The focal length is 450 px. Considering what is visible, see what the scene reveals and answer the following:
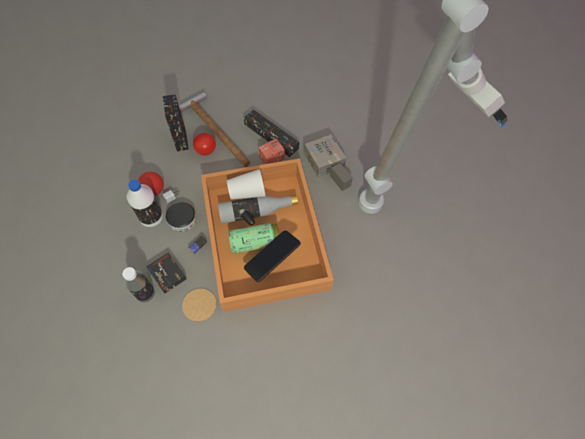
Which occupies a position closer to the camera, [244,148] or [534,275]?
[534,275]

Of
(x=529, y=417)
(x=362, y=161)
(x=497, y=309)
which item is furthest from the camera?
(x=362, y=161)

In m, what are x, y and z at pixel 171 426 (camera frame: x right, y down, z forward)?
(-0.289, 0.494, 1.066)

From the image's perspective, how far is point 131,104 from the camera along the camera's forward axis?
1.54 metres

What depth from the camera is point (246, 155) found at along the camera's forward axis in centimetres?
144.8

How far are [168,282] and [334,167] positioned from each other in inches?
23.46

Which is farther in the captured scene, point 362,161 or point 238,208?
point 362,161

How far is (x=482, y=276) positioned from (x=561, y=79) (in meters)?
0.89

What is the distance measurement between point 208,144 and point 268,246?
1.322 ft

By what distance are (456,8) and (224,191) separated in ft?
2.70

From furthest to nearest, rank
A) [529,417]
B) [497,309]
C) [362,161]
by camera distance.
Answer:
[362,161] > [497,309] > [529,417]

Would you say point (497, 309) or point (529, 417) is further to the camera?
point (497, 309)

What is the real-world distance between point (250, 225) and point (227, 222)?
2.77 inches

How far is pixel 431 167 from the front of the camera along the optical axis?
1441 mm

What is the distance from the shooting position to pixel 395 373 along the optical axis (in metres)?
1.14

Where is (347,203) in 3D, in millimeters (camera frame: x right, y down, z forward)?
(170, -51, 1371)

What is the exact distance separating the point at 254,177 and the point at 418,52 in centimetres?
89.3

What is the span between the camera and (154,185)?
1.32 metres

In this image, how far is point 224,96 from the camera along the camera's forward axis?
1566 mm

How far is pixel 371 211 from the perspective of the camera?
1.34 meters

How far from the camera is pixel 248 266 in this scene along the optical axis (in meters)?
1.21

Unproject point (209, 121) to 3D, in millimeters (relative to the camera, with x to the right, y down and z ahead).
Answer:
(-275, -326, 1481)

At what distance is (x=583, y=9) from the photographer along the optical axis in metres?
1.83
